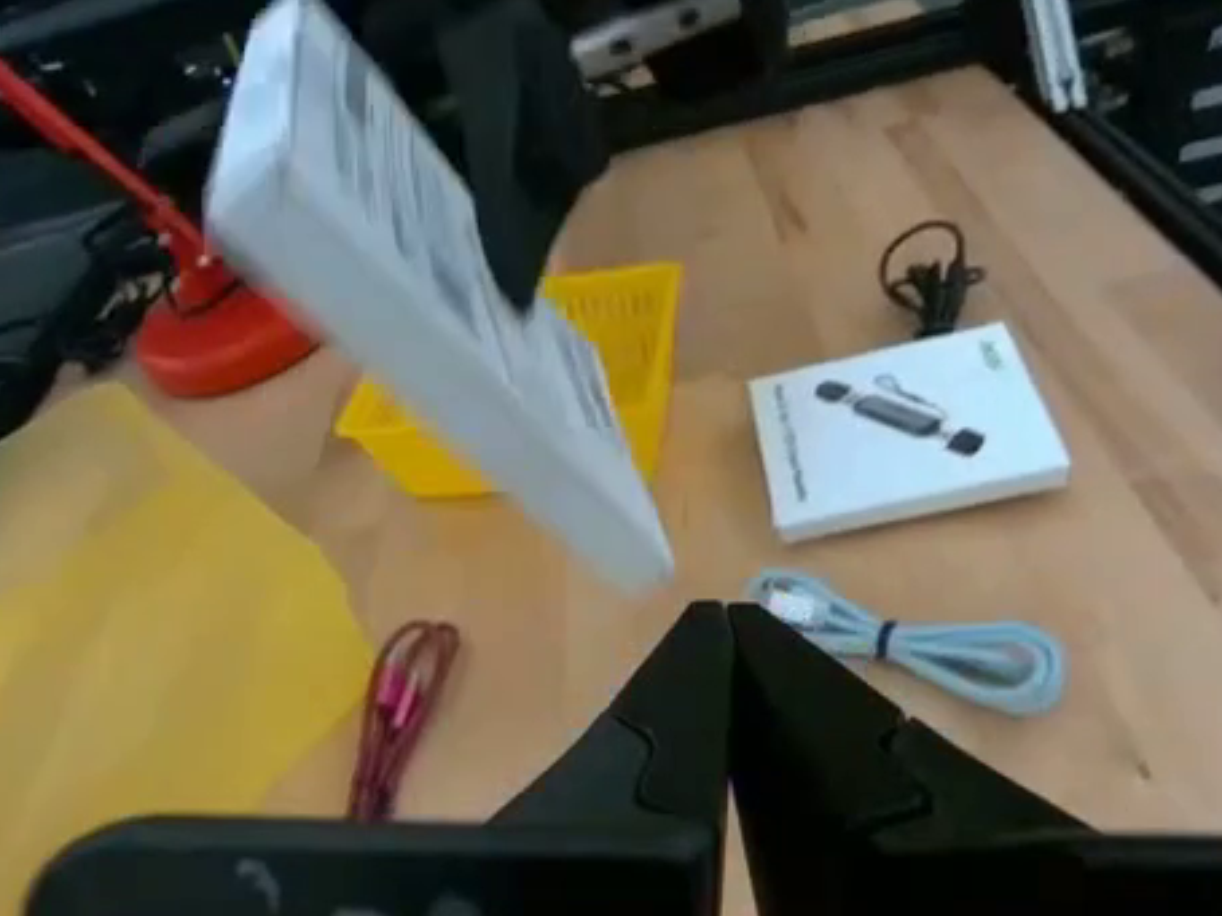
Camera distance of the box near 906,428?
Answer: 36.7 centimetres
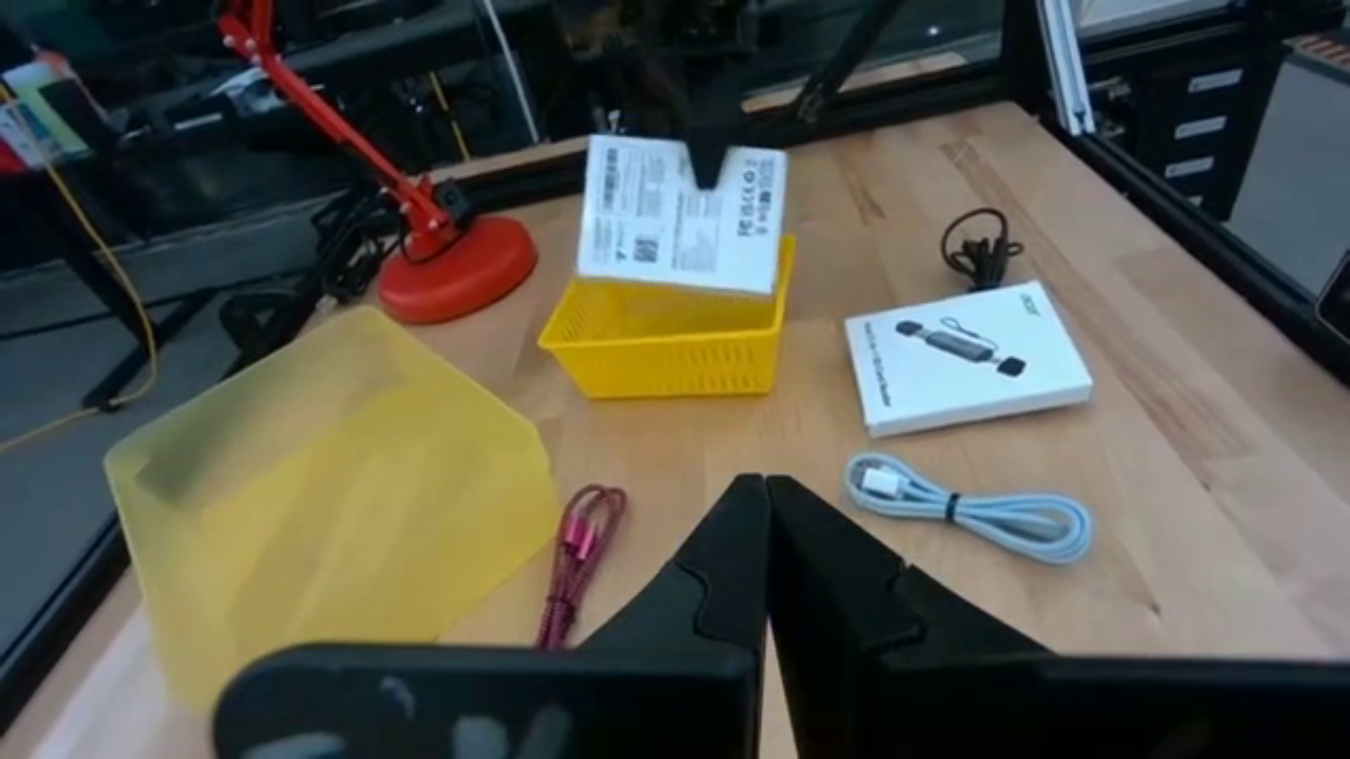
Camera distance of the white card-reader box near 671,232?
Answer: 40.6 centimetres
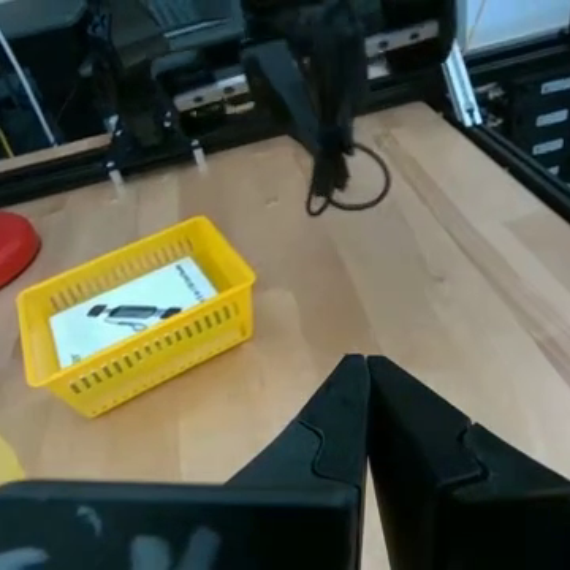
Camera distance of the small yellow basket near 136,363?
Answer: 33.2 centimetres
